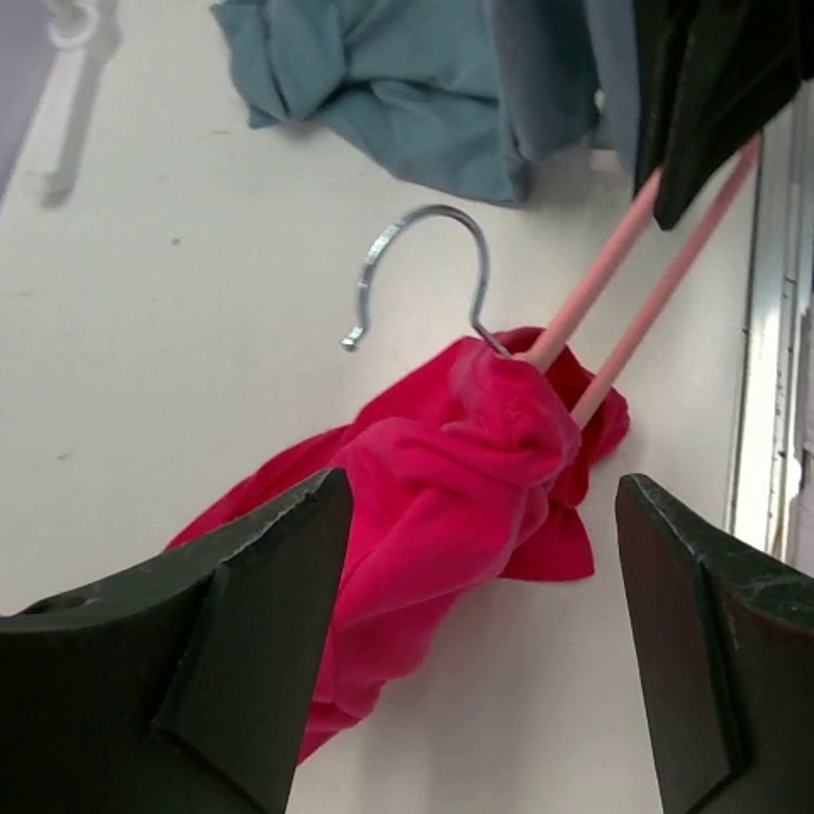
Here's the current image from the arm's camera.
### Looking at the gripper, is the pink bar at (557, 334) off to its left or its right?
right

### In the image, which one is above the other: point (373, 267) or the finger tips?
Point (373, 267).

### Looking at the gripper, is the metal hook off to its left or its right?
left

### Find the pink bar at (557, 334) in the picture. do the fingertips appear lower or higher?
Lower.

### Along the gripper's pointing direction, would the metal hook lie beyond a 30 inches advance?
No.

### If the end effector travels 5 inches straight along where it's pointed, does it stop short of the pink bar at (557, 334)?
No.

